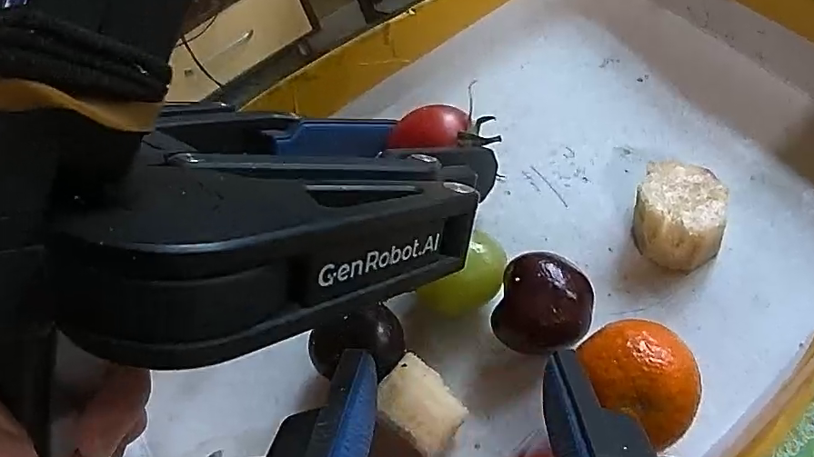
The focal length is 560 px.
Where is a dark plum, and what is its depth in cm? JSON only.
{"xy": [544, 303], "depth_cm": 14.7}
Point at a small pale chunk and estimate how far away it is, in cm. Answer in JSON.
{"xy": [419, 408], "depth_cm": 13.9}
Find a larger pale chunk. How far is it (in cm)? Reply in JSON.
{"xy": [680, 214], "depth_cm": 15.8}
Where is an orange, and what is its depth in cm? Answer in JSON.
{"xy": [642, 381], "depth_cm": 12.0}
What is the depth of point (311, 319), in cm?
8.8
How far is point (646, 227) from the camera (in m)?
0.165
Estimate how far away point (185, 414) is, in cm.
17.3
